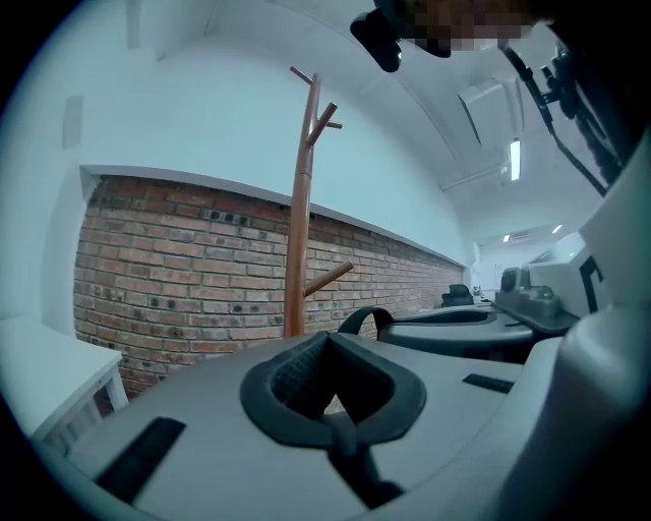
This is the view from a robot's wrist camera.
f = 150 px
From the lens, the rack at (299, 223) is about 24 cm away.
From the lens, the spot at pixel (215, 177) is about 50 cm away.
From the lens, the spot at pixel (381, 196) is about 110 cm away.
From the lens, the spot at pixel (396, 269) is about 131 cm away.
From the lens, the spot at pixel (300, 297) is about 23 cm away.
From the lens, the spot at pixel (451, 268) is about 240 cm away.
